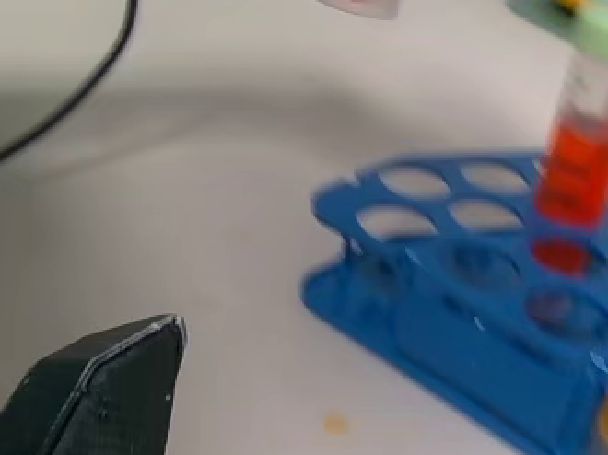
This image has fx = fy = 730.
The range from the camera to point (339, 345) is 26.4 centimeters.
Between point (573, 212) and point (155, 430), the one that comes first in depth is point (155, 430).
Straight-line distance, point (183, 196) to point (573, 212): 17.4 centimeters.
